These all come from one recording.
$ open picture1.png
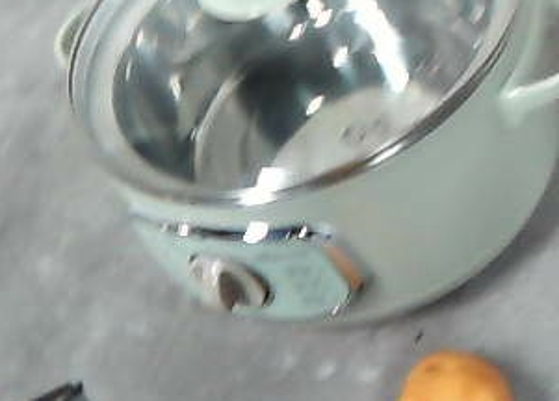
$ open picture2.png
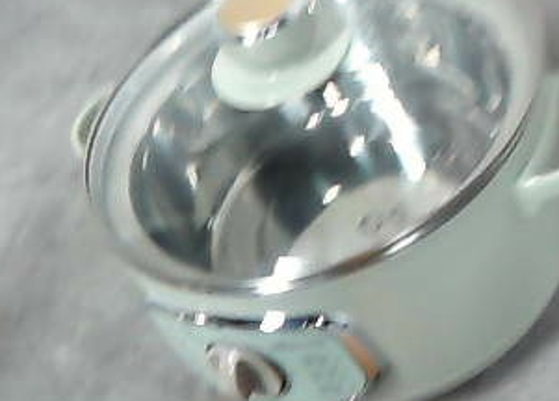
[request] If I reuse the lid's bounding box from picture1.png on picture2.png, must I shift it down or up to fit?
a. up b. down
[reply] b. down
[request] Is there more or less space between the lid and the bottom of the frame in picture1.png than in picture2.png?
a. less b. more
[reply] b. more
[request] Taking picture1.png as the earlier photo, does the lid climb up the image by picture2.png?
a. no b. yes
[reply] a. no
